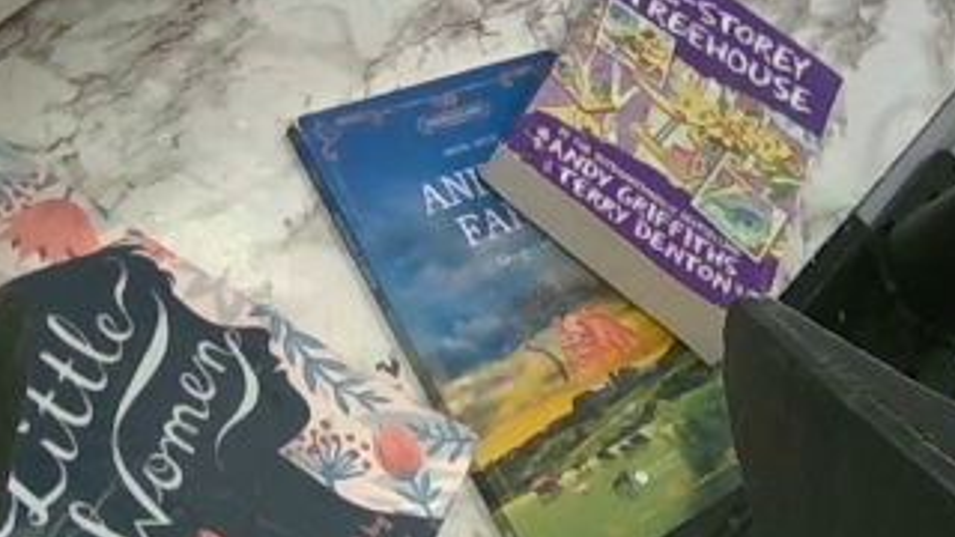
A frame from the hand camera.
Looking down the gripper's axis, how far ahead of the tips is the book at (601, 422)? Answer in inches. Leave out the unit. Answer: 5.5
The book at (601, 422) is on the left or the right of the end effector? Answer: right
